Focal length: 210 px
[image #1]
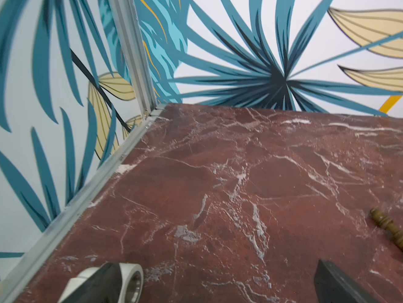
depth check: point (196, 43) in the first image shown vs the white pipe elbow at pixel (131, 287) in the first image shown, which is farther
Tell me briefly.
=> Point (196, 43) in the first image shown is further away.
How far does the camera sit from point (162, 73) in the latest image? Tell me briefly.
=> 48.0 cm or so.
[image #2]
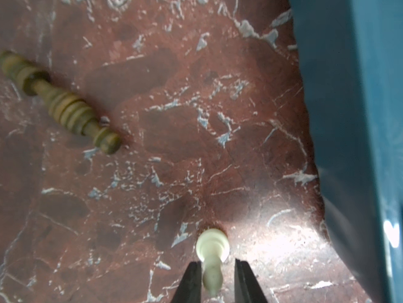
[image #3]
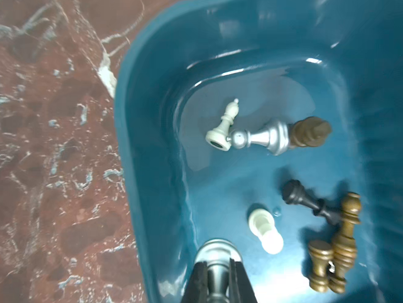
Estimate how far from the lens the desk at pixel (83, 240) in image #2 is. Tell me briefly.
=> 13.0 cm or so.
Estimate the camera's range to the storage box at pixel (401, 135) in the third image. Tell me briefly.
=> Approximately 11.7 cm.
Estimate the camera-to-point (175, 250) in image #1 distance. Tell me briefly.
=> The camera is 22.5 cm from point (175, 250) in image #1.
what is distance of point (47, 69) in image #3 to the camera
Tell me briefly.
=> Estimated at 17.7 cm.
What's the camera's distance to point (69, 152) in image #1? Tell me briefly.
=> 34.7 cm or so.
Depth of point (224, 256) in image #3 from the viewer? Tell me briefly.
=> Looks like 9.7 cm.
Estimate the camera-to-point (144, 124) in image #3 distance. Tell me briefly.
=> Approximately 11.9 cm.
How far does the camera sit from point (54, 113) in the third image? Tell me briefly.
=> 17.6 cm.
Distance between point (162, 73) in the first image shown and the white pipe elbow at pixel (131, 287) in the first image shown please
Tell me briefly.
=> I get 40.5 cm.
